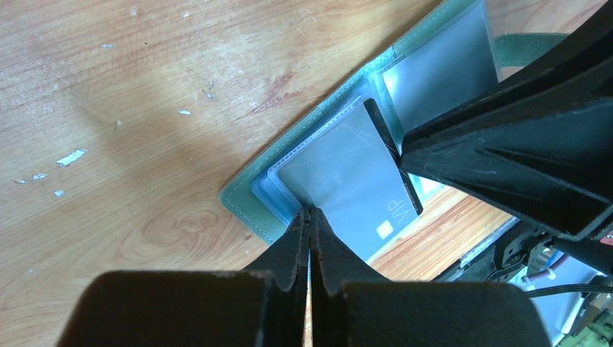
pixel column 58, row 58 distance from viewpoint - 8.9 cm
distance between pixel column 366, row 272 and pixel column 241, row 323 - 5.2 cm
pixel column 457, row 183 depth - 14.7 cm
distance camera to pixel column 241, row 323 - 3.0 cm
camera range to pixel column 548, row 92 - 11.3 cm
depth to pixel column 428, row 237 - 23.4 cm
